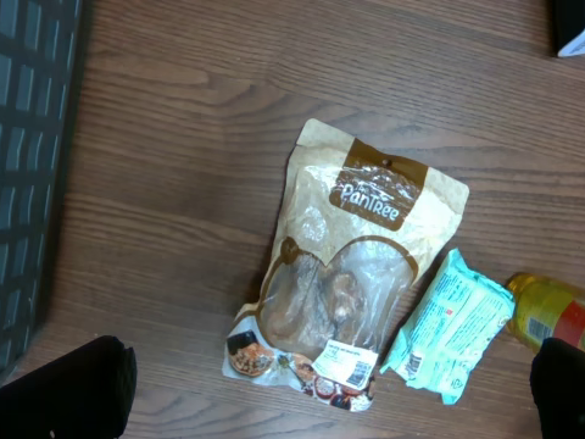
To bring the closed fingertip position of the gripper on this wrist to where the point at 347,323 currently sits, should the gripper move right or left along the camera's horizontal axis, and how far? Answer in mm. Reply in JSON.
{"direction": "right", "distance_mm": 40}

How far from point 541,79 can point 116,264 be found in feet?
1.34

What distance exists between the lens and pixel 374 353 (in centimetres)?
32.7

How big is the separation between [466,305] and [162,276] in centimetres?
26.2

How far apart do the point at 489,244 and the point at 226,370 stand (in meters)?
0.26

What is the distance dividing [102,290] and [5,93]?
0.18 m

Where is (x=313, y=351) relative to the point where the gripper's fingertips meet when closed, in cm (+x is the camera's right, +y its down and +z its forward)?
(1.2, 7.3, 22.4)

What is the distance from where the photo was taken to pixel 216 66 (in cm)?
33.6

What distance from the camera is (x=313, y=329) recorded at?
317 mm

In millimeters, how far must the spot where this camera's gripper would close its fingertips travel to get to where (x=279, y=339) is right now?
235

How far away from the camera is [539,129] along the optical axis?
340mm

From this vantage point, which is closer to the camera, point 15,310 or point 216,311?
point 15,310

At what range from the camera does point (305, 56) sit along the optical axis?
335 mm

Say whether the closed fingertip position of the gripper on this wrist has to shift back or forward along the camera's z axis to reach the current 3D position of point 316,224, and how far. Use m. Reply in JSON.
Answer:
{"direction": "forward", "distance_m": 0.225}

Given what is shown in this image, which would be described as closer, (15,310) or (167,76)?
(15,310)

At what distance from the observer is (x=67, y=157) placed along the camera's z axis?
13.23 inches

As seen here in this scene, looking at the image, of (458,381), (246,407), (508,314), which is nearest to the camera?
(508,314)

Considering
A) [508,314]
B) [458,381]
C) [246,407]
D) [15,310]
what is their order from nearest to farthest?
1. [15,310]
2. [508,314]
3. [458,381]
4. [246,407]

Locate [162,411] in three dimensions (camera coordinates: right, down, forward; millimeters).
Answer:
(-118, 176, 368)

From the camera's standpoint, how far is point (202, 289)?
35.5 cm

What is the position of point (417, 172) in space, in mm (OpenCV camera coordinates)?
(106, -40, 329)

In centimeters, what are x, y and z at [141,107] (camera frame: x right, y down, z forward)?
(-12.5, -9.3, 33.9)

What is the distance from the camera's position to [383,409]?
36.7cm

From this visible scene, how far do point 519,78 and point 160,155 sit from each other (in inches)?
12.63

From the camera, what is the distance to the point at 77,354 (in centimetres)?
8.3

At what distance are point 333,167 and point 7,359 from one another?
27.3cm

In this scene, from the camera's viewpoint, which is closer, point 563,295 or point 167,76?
point 563,295
